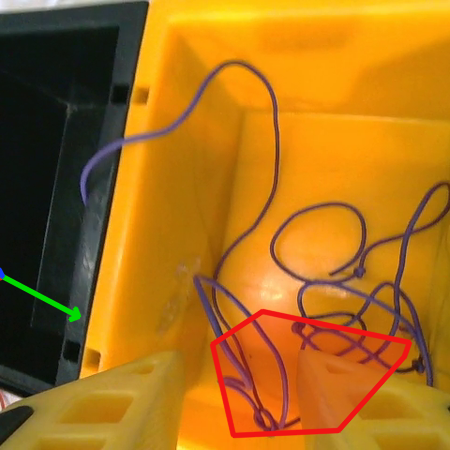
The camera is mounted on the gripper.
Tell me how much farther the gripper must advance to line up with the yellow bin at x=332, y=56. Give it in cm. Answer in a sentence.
Along the gripper's pointing direction, the yellow bin at x=332, y=56 lies ahead of the fingertips by 6.6 cm.
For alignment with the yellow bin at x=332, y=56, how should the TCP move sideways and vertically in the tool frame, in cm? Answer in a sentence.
The alignment correction needed for the yellow bin at x=332, y=56 in the gripper's frame is 3.1 cm right and 7.1 cm up.
